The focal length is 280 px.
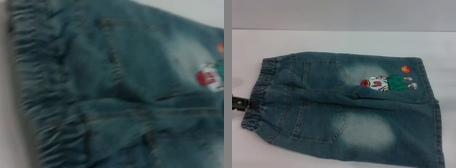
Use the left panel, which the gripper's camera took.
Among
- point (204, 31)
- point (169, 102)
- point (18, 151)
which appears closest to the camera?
point (18, 151)

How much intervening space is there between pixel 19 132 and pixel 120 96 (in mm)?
130

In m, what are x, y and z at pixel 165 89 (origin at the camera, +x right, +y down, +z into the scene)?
(0.077, 0.009, 0.415)

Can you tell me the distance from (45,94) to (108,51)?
0.116 metres

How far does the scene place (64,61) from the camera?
1.092 feet

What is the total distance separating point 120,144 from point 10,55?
0.161 metres

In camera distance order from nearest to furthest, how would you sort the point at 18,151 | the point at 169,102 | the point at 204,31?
the point at 18,151 < the point at 169,102 < the point at 204,31

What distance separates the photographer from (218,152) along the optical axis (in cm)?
41.2

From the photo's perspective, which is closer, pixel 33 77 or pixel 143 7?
pixel 33 77

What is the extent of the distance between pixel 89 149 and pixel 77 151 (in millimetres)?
14

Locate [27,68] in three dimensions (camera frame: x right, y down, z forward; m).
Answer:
(-0.090, -0.017, 0.303)

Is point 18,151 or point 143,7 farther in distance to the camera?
point 143,7

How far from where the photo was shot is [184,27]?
1.727 ft

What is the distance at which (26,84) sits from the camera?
29.3 cm

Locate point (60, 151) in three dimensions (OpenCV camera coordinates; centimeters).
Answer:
(-5.0, 6.5, 27.5)

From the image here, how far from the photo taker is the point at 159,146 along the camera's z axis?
355 mm

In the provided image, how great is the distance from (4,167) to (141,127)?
0.162 meters

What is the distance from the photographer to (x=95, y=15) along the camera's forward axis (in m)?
0.395

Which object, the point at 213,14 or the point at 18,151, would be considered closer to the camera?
the point at 18,151

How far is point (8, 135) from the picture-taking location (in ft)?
0.931

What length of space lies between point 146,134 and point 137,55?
119 mm

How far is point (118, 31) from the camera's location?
406 millimetres

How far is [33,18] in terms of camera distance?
1.109ft
